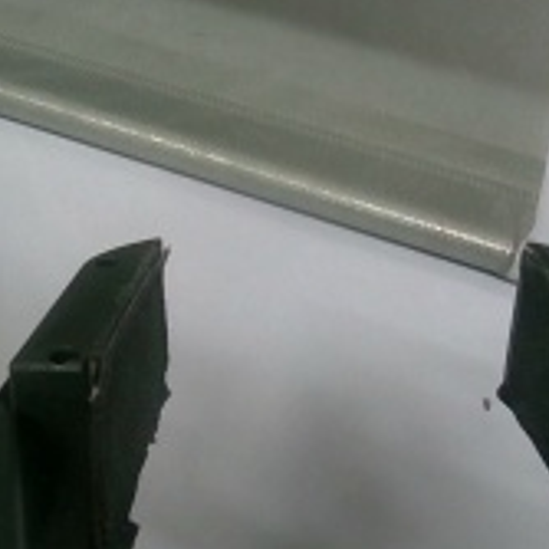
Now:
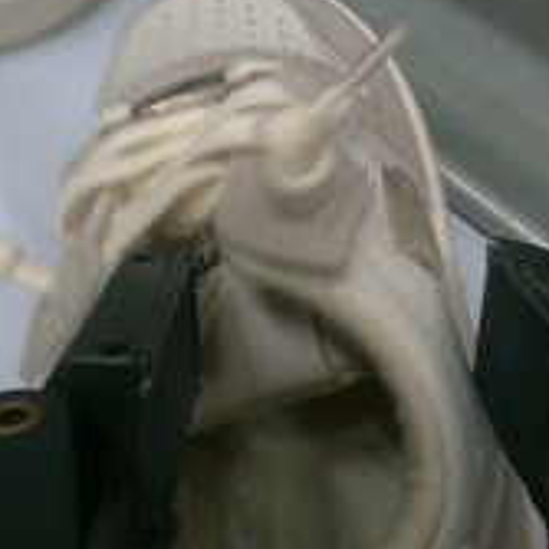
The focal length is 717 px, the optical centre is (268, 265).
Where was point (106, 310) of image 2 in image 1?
on the gripper
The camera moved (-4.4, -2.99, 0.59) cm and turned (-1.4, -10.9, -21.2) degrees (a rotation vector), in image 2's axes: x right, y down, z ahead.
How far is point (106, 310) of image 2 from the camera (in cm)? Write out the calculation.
Same point in image 1: it moves with the camera, so can't triangulate
Depth by eye ≈ 8.1 cm
